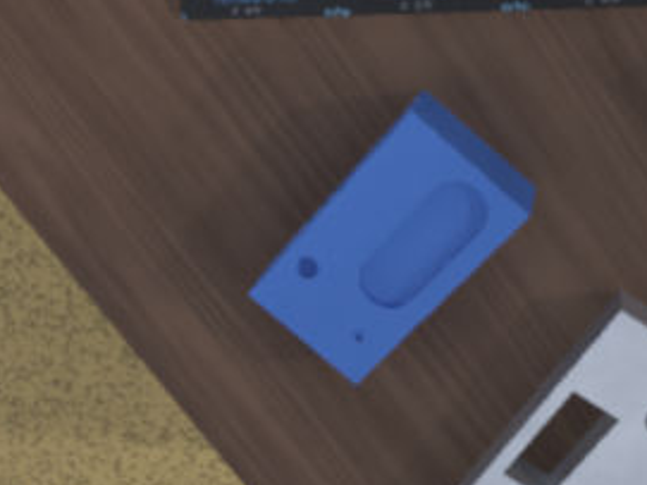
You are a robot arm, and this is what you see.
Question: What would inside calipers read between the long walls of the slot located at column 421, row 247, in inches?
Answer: 1.0

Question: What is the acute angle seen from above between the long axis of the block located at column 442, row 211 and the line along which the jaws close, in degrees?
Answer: 53

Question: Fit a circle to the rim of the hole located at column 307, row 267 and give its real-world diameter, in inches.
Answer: 0.4

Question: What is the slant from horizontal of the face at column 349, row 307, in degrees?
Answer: 0

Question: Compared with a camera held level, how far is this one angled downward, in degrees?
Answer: 64

